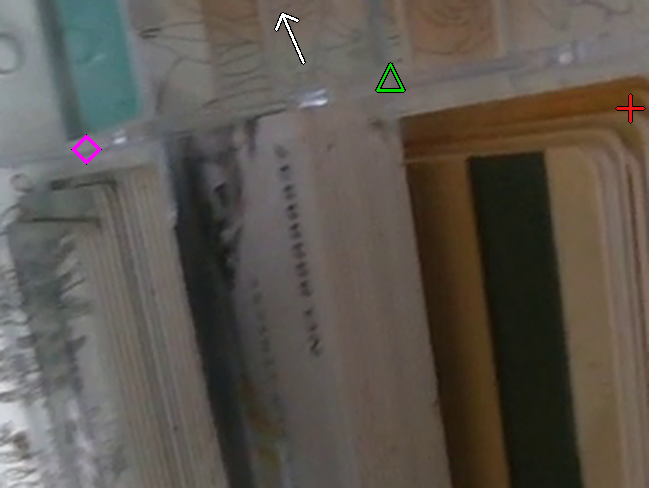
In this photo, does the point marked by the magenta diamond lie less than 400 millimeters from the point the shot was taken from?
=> Yes
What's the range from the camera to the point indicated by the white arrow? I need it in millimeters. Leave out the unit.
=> 170
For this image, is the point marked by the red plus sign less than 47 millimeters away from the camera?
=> No
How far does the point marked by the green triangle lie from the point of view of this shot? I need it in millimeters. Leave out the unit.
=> 177
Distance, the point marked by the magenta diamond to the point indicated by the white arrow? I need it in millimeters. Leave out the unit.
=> 46
